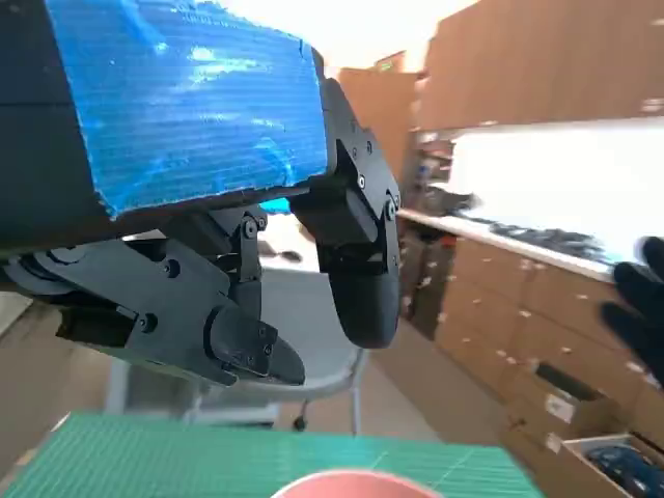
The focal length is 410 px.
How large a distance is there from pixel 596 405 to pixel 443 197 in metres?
1.496

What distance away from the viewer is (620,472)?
49.27 inches

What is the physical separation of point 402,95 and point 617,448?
236.0 cm

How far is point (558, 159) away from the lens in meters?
2.034

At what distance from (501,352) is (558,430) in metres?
0.571

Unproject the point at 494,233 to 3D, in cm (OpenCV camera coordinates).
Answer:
(88.6, -9.5, 219.7)

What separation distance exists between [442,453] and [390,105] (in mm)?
2661

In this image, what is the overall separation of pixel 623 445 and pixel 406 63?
9.396 feet

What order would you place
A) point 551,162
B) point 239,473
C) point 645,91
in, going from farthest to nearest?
point 551,162, point 645,91, point 239,473

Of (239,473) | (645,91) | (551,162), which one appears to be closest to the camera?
(239,473)

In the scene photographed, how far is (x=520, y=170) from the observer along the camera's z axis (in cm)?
225.3

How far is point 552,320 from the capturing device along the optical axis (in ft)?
5.685

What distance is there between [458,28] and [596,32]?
3.345 feet

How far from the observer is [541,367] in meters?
1.598

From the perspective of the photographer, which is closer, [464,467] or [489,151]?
[464,467]

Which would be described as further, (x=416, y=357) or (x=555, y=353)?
(x=416, y=357)

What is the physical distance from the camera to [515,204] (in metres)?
2.266

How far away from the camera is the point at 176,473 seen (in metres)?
0.425

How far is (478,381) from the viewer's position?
2114 mm

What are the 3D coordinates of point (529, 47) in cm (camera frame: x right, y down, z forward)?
(95.0, -97.6, 192.5)

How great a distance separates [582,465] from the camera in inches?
50.44

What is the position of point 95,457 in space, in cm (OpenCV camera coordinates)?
(-24.7, 21.7, 42.5)

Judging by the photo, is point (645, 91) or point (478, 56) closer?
point (645, 91)
